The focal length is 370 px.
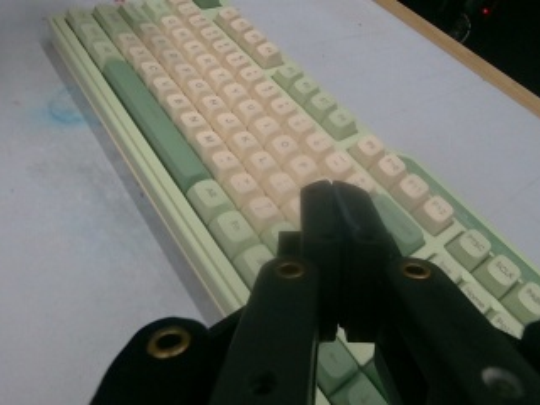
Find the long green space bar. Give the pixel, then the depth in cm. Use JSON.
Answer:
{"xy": [151, 118], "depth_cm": 22.1}

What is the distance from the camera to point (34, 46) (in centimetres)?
29.1

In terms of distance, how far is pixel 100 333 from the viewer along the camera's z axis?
170 mm

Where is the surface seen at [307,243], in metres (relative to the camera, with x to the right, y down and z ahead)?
(0.009, 0.009, 0.081)

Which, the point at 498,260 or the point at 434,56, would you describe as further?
the point at 434,56

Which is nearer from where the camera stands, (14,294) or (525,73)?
(14,294)

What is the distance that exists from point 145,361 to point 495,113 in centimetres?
40.4

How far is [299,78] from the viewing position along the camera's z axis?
0.261 metres

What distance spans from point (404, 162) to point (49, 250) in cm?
20.7

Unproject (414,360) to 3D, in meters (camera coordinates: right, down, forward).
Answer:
(0.026, 0.028, 0.063)

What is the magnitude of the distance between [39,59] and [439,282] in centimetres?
31.7

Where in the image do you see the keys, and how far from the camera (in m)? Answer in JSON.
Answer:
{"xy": [223, 134], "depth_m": 0.225}

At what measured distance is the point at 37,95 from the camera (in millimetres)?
258

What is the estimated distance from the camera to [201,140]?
0.703ft

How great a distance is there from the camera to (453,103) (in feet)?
1.150

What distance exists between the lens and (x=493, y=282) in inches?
6.98

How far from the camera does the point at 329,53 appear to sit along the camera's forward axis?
1.216ft

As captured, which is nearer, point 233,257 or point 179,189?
point 233,257

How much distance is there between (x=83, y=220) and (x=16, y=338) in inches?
2.49
